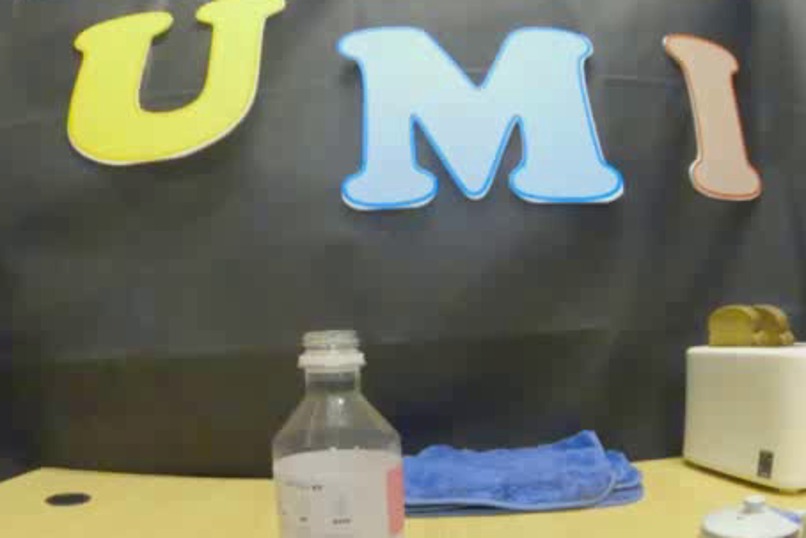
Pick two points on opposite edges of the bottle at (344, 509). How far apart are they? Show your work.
True size ~ 6.0 cm
Opposite edges: (279, 513), (401, 506)
Apparent size = sqrt((401 - 279)**2 + (513 - 506)**2) = 122 px
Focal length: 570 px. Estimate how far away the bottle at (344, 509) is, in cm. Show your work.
Depth = focal length * true size / apparent size = 570 * 6.0 / 122 = 28.0 cm
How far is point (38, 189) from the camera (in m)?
0.726
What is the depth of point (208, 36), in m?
0.732
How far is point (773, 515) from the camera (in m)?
0.278
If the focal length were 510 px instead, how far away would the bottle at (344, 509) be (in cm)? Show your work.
Depth = focal length * true size / apparent size = 510 * 6.0 / 122 = 25.1 cm
